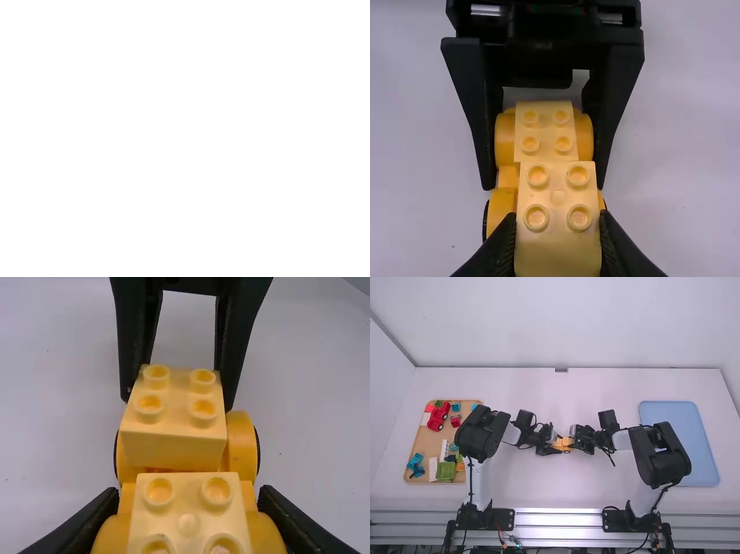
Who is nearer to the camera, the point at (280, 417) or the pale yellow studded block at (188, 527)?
That's the pale yellow studded block at (188, 527).
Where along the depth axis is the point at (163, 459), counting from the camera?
7.6 cm or so.
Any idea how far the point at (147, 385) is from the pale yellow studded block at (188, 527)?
About 5.0 cm apart.
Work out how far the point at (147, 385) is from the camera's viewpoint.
8.2 cm, roughly.
